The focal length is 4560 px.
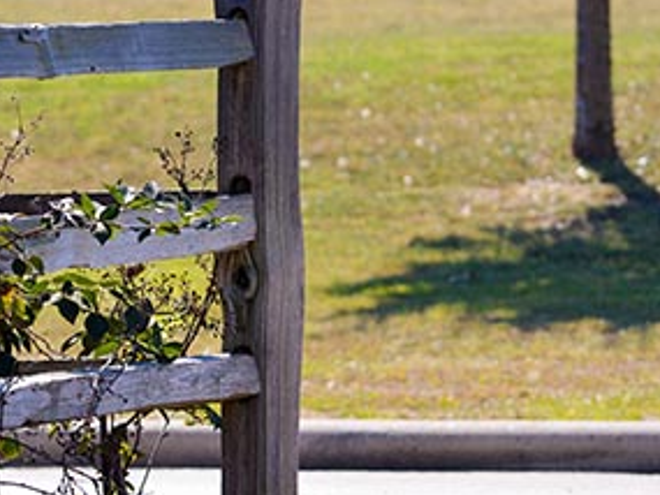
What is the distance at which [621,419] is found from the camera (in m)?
16.5

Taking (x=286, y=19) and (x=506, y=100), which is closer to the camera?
(x=286, y=19)

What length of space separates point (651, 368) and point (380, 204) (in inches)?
342

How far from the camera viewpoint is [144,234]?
393 inches

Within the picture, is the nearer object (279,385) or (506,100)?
(279,385)

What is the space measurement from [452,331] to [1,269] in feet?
35.9

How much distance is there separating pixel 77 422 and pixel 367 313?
427 inches

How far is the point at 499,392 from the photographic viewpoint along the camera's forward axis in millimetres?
17735

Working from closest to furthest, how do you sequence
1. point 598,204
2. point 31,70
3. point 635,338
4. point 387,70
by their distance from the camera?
point 31,70 → point 635,338 → point 598,204 → point 387,70

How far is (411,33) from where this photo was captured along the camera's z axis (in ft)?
121

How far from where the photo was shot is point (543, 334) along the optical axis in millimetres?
20255

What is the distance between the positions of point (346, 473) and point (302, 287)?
490cm

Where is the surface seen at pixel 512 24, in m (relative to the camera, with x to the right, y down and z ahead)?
(1.51, -1.85, 37.73)

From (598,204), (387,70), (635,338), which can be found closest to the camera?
(635,338)

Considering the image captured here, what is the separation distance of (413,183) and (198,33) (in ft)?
57.8

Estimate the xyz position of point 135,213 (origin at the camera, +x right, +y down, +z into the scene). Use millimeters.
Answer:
(-433, -75, 10145)

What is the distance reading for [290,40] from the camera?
35.3ft

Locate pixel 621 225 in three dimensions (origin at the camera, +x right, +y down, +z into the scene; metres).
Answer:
(1.64, -0.12, 25.62)

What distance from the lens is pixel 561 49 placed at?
3485 cm

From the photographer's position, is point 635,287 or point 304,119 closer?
point 635,287

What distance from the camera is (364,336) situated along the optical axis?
2069 centimetres

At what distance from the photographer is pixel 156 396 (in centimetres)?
1032

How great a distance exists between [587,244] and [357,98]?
696 cm
